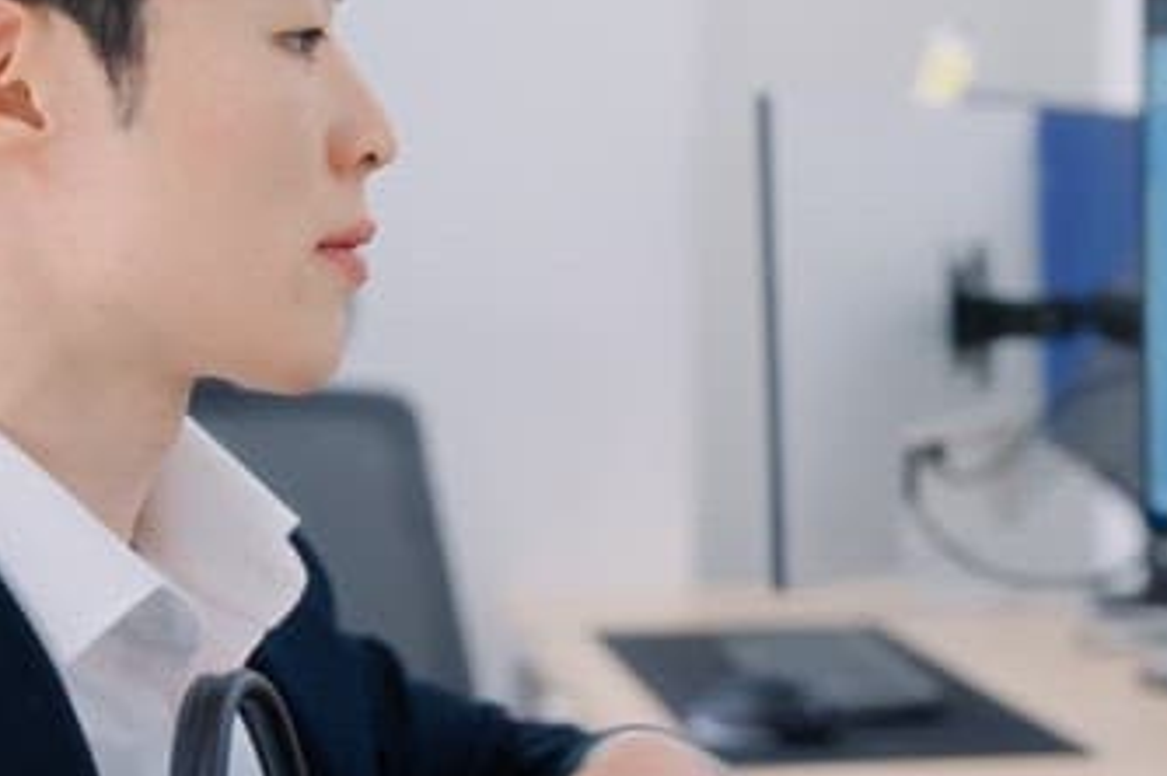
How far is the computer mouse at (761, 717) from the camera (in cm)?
173.8
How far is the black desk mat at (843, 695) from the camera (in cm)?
180.3
